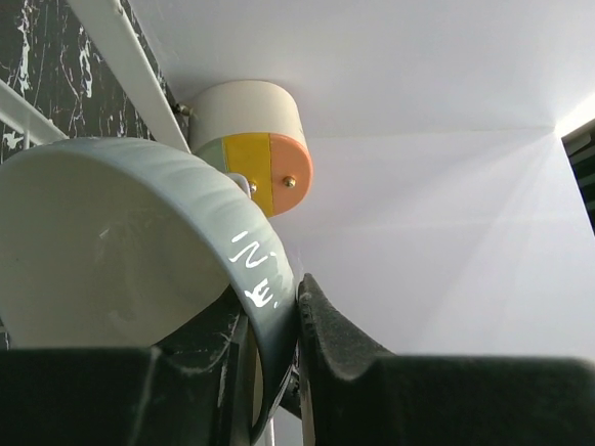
**Question:** Measure how far pixel (452, 155) and pixel (46, 131) are from each other.
A. 38 inches B. 61 inches C. 24 inches
**Answer:** A

**Question:** How far away does pixel (470, 195) sit from the point where this was shot?
A. 40 inches B. 13 inches C. 19 inches D. 27 inches
**Answer:** A

**Question:** Tell me how far it is between pixel (217, 47) and pixel (22, 86).
A. 19 inches B. 3 inches C. 6 inches D. 11 inches
**Answer:** A

**Question:** For my depth test, please say which of pixel (366, 175) and pixel (217, 47) is the farther object.
A. pixel (366, 175) B. pixel (217, 47)
**Answer:** A

**Question:** Could you estimate how far pixel (46, 131) is from the camera?
A. 35 inches B. 66 inches C. 19 inches D. 10 inches
**Answer:** D

**Question:** Estimate how far from the lens pixel (452, 155) is.
A. 60 inches B. 41 inches
**Answer:** B

